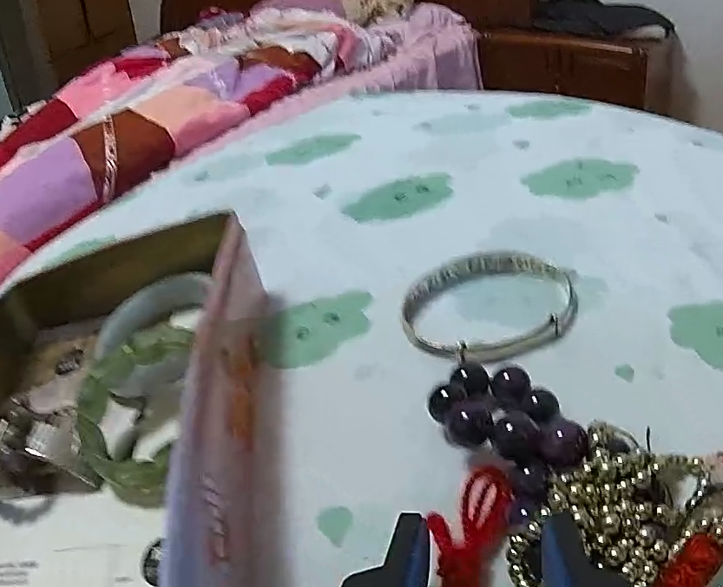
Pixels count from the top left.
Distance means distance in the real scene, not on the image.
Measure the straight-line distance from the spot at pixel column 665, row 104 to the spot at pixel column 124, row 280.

173.3 cm

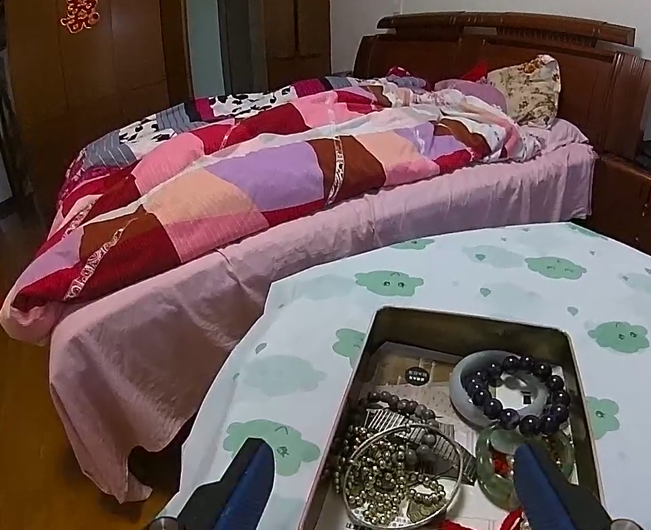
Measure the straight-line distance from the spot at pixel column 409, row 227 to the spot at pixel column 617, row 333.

73.1 cm

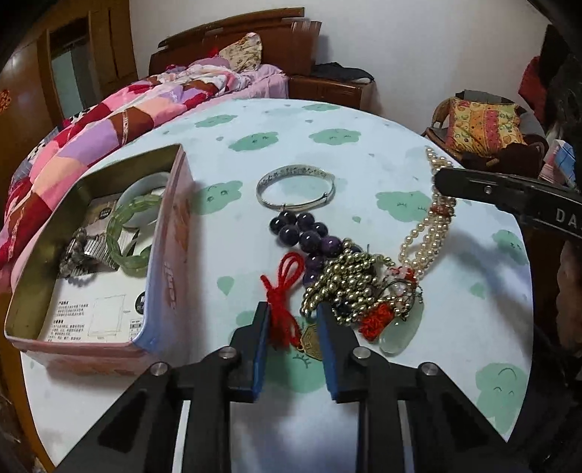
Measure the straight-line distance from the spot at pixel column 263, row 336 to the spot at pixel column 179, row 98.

121.5 cm

